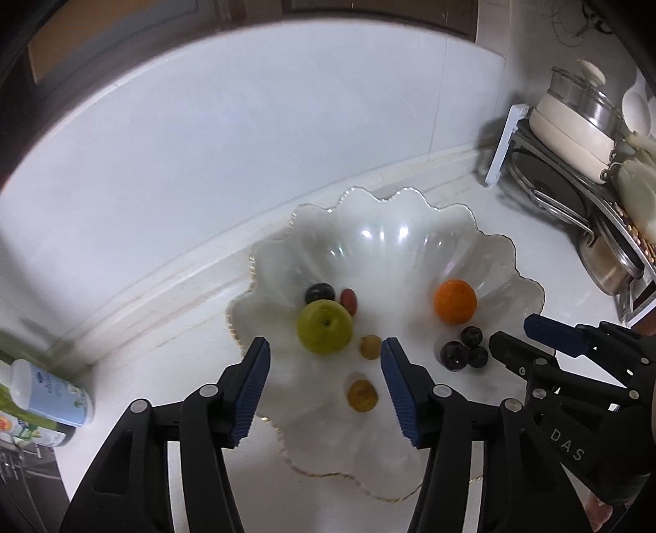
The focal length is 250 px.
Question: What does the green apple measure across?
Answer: approximately 0.05 metres

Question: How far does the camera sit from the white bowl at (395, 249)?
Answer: approximately 0.27 metres

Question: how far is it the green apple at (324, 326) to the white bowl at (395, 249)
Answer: approximately 0.13 metres

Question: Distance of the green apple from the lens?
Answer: approximately 0.19 metres

